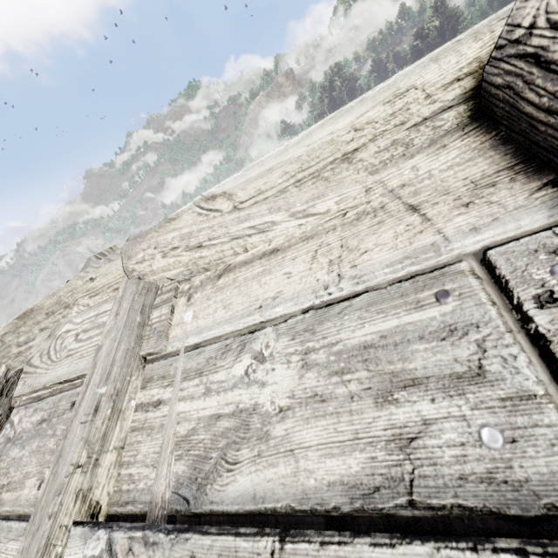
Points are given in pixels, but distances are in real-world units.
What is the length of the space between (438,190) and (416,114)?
35 cm

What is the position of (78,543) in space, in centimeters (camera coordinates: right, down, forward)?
(-63, 84, 88)

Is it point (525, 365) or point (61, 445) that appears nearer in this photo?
point (525, 365)

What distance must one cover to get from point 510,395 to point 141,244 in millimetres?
1643

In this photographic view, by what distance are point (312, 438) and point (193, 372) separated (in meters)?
0.57

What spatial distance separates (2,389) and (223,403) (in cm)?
301

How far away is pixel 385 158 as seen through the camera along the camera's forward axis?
3.74 feet

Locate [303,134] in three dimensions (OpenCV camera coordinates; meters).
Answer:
(0.10, -0.61, 1.18)

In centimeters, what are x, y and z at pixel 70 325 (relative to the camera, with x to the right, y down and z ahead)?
(-152, 34, 203)

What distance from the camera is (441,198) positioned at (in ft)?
2.97

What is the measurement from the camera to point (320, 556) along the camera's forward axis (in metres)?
0.52

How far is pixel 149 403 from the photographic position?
1.16 m

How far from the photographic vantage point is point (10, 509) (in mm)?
1307

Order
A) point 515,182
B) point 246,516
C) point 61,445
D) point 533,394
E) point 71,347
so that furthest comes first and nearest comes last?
point 71,347 > point 61,445 > point 515,182 > point 246,516 > point 533,394

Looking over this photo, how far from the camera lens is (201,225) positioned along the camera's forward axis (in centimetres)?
143

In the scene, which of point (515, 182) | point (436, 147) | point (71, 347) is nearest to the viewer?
point (515, 182)

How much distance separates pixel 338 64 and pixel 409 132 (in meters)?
77.1

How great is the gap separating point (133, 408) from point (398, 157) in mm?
1517

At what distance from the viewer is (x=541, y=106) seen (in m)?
0.72

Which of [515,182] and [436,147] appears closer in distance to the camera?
[515,182]

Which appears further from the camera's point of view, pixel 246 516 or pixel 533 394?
pixel 246 516

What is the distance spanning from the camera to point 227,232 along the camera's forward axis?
1.34 m

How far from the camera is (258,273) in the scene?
3.99 feet
